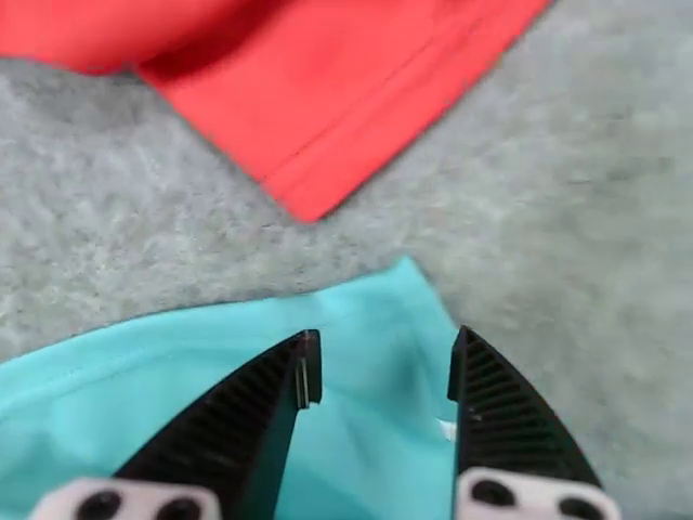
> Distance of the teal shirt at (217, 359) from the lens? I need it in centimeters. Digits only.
15.5
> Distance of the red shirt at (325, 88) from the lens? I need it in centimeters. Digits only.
13.5
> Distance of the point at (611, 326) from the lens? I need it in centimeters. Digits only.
17.1
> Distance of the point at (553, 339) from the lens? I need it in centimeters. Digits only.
17.1
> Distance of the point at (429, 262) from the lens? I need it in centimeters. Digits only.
15.8
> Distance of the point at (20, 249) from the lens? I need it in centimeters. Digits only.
14.7
